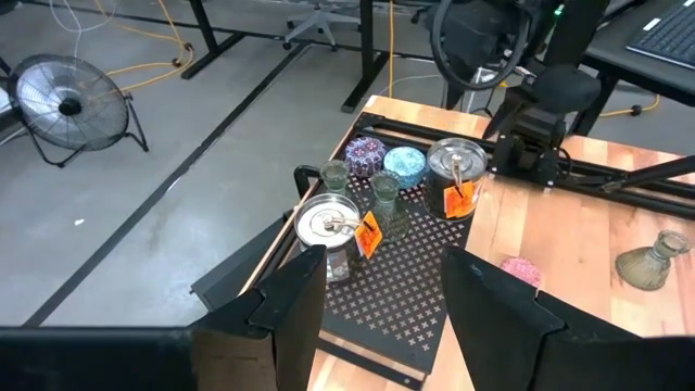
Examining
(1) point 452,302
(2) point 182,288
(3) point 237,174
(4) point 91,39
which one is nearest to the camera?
(1) point 452,302

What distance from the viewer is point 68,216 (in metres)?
1.822

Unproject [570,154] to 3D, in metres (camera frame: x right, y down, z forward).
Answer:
(0.473, -0.095, 0.749)

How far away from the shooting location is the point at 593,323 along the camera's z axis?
6.1cm

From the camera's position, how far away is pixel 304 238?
0.392 metres

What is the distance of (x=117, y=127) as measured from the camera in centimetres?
201.9

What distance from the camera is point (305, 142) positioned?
2.108 metres

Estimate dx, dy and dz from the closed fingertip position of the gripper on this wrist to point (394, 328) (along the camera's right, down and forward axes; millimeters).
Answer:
(41, 132, 298)

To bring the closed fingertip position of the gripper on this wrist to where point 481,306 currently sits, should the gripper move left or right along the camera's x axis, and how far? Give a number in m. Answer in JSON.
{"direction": "right", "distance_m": 0.020}

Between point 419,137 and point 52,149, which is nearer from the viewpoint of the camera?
point 419,137

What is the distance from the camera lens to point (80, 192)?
76.24 inches

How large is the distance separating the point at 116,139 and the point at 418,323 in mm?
2204

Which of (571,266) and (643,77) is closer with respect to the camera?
(571,266)

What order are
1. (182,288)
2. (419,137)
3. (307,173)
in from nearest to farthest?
(307,173) < (419,137) < (182,288)

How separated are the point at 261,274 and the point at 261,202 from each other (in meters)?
1.260

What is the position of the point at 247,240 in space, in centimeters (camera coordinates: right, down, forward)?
(-49.2, 19.7, 166.8)

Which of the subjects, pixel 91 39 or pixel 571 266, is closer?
pixel 571 266

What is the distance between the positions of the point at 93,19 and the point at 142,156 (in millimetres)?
2466

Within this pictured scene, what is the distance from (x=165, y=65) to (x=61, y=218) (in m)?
1.541

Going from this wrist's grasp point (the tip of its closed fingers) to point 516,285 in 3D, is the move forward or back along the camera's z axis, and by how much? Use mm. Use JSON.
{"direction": "back", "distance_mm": 32}

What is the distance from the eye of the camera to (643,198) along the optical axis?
651 mm

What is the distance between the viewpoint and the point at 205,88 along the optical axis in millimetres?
2567

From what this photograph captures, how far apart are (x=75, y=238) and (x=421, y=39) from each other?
270.9 cm

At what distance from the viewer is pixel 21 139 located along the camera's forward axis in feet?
7.490

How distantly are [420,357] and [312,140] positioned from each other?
1.840 meters

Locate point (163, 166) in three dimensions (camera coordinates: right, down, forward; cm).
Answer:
(-108.7, -18.8, 202.9)

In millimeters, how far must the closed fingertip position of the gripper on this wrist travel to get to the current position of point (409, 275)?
357
